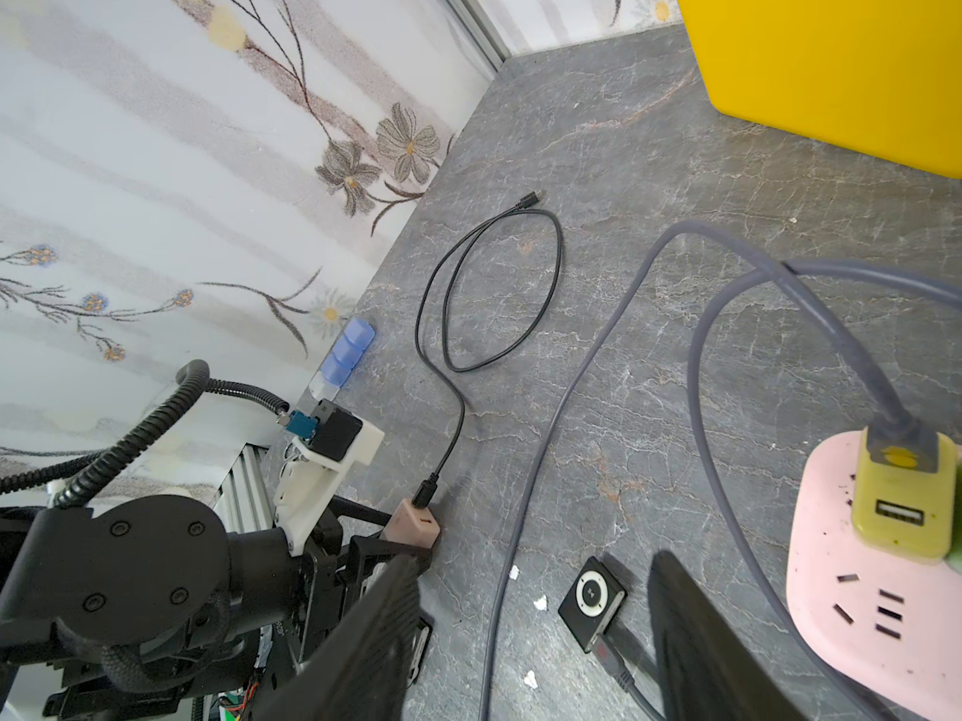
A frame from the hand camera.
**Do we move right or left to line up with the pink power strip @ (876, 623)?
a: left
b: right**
b

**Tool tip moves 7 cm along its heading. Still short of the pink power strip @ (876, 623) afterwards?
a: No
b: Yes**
a

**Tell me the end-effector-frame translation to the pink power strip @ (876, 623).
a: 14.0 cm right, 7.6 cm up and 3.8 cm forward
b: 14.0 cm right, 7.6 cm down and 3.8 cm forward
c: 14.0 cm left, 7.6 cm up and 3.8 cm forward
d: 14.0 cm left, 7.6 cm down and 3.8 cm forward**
b

